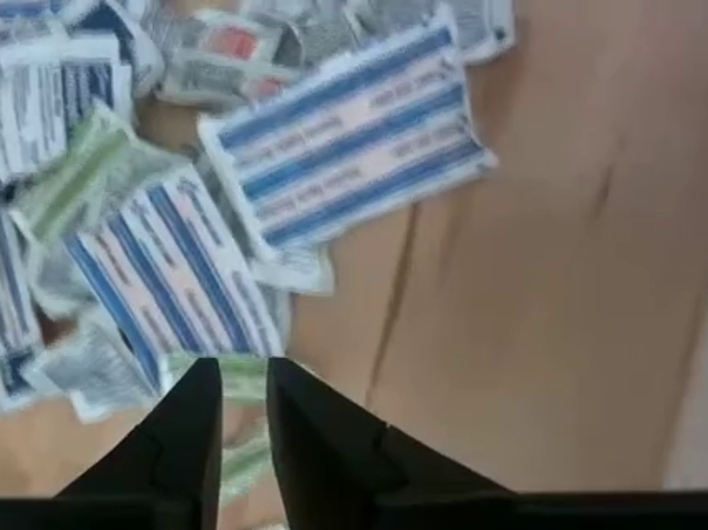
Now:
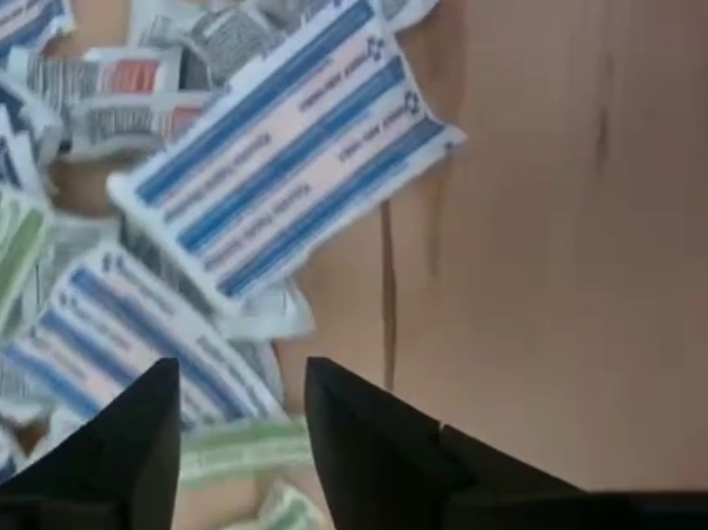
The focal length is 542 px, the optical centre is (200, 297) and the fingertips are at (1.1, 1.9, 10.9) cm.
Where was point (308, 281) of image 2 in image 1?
[337, 251]
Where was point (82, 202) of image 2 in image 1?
[157, 137]
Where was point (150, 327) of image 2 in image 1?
[198, 251]
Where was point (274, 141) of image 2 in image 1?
[343, 125]
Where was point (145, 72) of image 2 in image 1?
[246, 40]
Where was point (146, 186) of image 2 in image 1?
[227, 134]
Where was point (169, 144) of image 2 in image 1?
[256, 105]
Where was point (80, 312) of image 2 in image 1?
[145, 221]
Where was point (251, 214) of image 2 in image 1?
[306, 181]
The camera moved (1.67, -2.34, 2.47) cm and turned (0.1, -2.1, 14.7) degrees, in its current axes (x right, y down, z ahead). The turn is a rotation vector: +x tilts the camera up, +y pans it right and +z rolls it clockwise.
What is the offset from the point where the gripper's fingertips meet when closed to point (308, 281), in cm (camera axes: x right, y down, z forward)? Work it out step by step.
Match in image 1: (337, 251)
Lens distortion: small
With the camera's turn undone = (337, 251) rotated by (-0.1, 2.1, -14.7) degrees = (342, 215)
Parallax in y = 215 − 281 = -66 px
Pixels from centre = 215 − 297 = -82 px
Depth = (focal length × move down − pixels from centre × move ahead) ÷ parallax = (542 × (-2.34) − (-82) × 2.47) ÷ (-66) = (-1268.28 − (-202.54)) ÷ (-66) = -1065.74 ÷ (-66) = 16.1 cm
Right of the camera = (x − centre x) × depth ÷ focal length = (308 − 200) × 16.1 ÷ 542 = 3.2 cm
Down from the camera = (y − centre y) × depth ÷ focal length = (281 − 297) × 16.1 ÷ 542 = -0.5 cm
Offset = (right, down, depth) − fingertips = (3.2, -0.5, 16.1) − (1.1, 1.9, 10.9) = (2.1, -2.4, 5.2) cm
Would the fingertips close on that exact spot? no
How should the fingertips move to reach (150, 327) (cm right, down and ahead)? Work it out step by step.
Match in image 1: (198, 251)
Lens distortion: small
With the camera's turn undone = (198, 251) rotated by (-0.1, 2.1, -14.7) degrees = (206, 251)
Parallax in y = 251 − 327 = -76 px
Pixels from centre = 251 − 297 = -46 px
Depth = (focal length × move down − pixels from centre × move ahead) ÷ parallax = (542 × (-2.34) − (-46) × 2.47) ÷ (-76) = (-1268.28 − (-113.62)) ÷ (-76) = -1154.66 ÷ (-76) = 15.2 cm
Right of the camera = (x − centre x) × depth ÷ focal length = (150 − 200) × 15.2 ÷ 542 = -1.4 cm
Down from the camera = (y − centre y) × depth ÷ focal length = (327 − 297) × 15.2 ÷ 542 = 0.8 cm
Offset = (right, down, depth) − fingertips = (-1.4, 0.8, 15.2) − (1.1, 1.9, 10.9) = (-2.5, -1.1, 4.3) cm
Would the fingertips close on that exact spot? no
